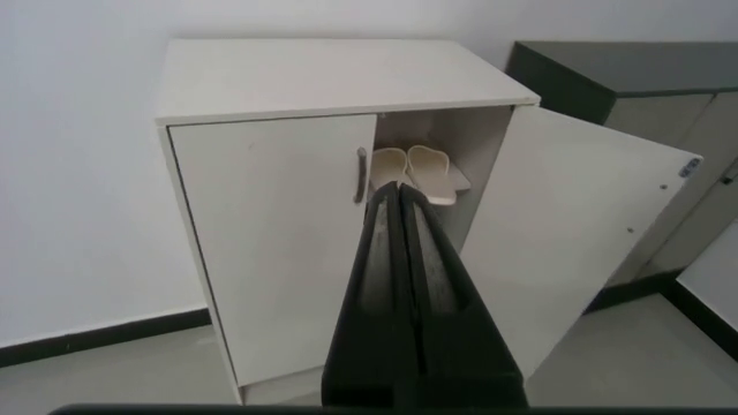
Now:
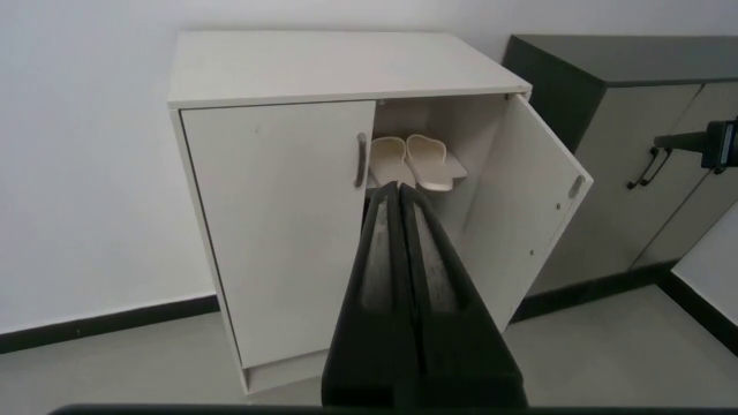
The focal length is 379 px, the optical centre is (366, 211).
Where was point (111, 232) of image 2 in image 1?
[101, 245]
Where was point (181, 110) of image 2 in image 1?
[170, 126]
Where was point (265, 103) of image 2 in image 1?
[259, 117]
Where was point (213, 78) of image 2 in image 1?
[205, 91]
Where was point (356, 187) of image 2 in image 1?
[356, 203]
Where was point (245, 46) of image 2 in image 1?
[239, 55]
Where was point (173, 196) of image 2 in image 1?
[166, 208]
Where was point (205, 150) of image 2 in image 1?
[196, 167]
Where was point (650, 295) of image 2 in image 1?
[655, 305]
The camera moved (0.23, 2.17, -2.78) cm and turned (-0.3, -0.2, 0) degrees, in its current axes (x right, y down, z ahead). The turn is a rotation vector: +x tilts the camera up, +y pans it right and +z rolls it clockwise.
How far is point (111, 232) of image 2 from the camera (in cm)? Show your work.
Same point in image 1: (101, 245)
Lens distortion: small
With the camera's turn undone = (101, 245) rotated by (0.3, 0.2, 0) degrees = (103, 243)
Disparity in y = 243 - 232 = 11 px
Pixels from centre = 243 - 211 = 32 px
Depth = (focal length * move down - pixels from centre * move ahead) / disparity = (379 * 2.17 - 32 * (-2.78)) / 11 = (822.43 - (-88.96)) / 11 = 911.39 / 11 = 82.9 cm
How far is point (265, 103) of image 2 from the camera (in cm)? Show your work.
Same point in image 1: (259, 117)
Lens distortion: small
With the camera's turn undone = (259, 117) rotated by (0.3, 0.2, 0) degrees = (260, 115)
Disparity in y = 115 - 103 = 12 px
Pixels from centre = 115 - 211 = -96 px
Depth = (focal length * move down - pixels from centre * move ahead) / disparity = (379 * 2.17 - (-96) * (-2.78)) / 12 = (822.43 - 266.88) / 12 = 555.55 / 12 = 46.3 cm
